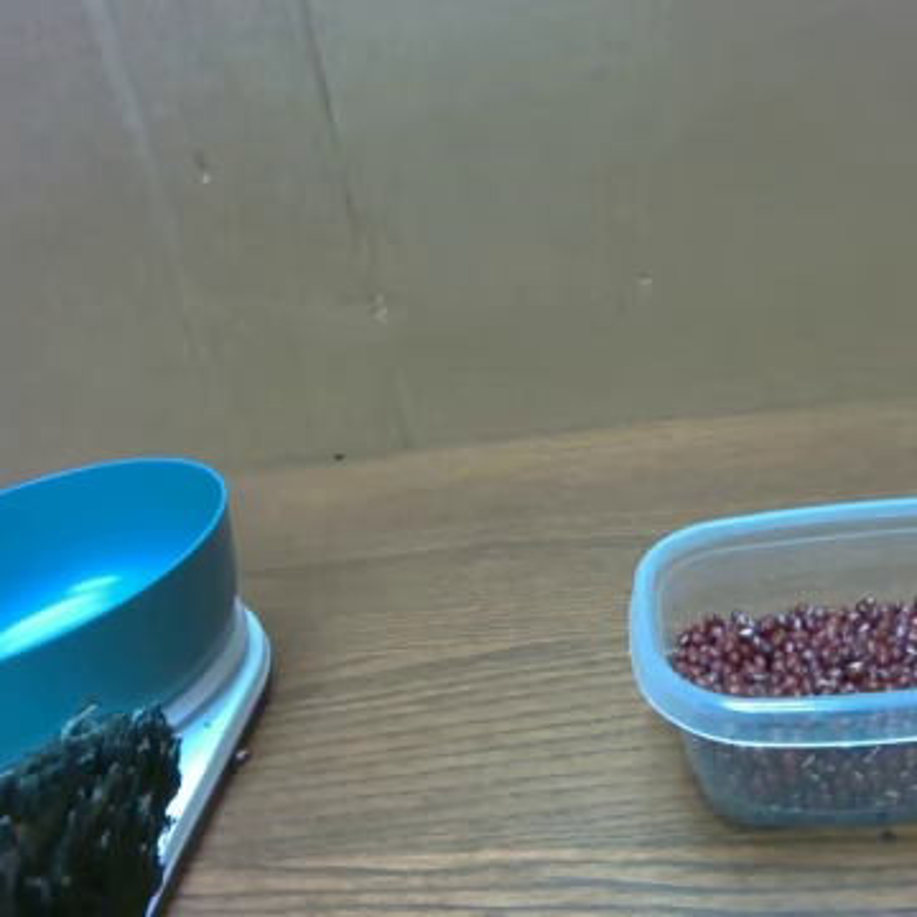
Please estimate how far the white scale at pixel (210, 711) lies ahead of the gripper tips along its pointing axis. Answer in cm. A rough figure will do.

21 cm

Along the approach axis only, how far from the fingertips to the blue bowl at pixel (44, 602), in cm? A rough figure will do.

27 cm

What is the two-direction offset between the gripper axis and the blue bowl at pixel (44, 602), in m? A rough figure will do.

left: 0.27 m; down: 0.17 m

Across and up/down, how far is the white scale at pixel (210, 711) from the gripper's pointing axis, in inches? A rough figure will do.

left: 6 in; down: 7 in

